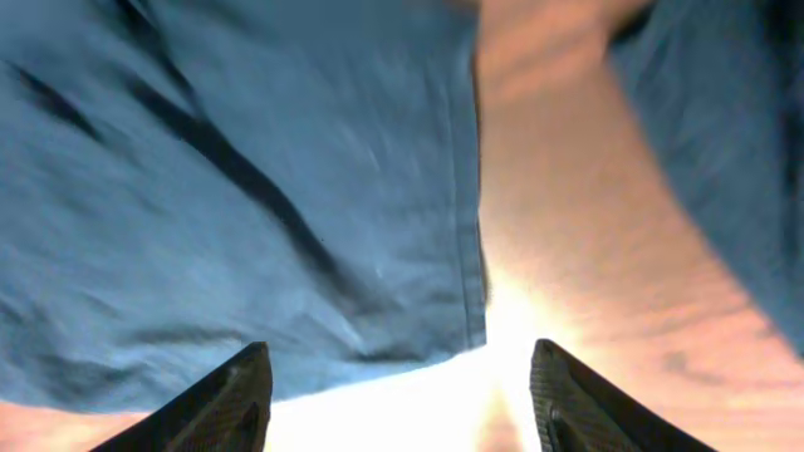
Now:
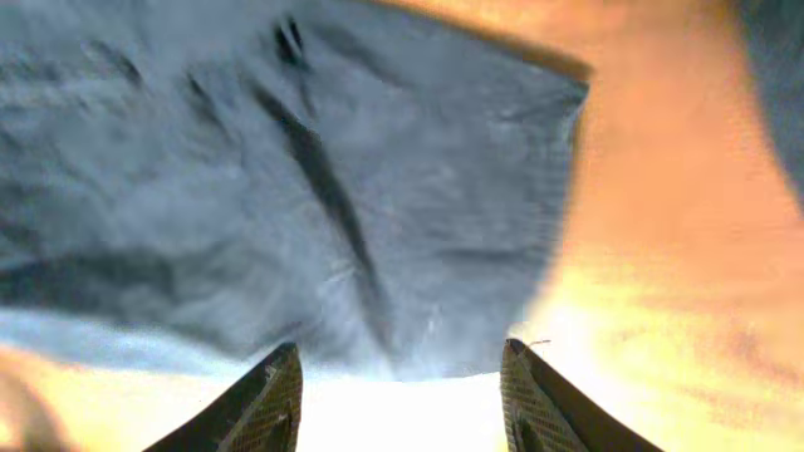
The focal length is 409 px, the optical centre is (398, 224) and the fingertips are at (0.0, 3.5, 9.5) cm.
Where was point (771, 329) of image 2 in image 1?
[701, 346]
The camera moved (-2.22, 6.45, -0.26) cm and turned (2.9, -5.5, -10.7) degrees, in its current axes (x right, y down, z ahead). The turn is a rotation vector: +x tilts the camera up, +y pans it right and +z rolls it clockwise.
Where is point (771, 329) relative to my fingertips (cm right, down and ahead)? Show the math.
Match in image 1: (701, 346)
Lens distortion: small
Without the rotation = (701, 346) rotated by (-2.9, 5.5, 10.7) degrees = (740, 444)
Disparity in y = 444 − 329 = 115 px
Pixels from centre = 444 − 224 = 220 px
Depth = (focal length × move down − pixels from centre × move ahead) ÷ disparity = (409 × 6.45 − 220 × (-0.26)) ÷ 115 = (2638.05 − (-57.2)) ÷ 115 = 2695.25 ÷ 115 = 23.4 cm
Right of the camera ≈ 21.6 cm
Down from the camera ≈ 6.1 cm
From the fingertips = (right, down, depth) − fingertips = (21.6, 6.1, 23.4) − (0.0, 3.5, 9.5) = (21.6, 2.6, 13.9) cm
Would closing now pinch that exact spot? no
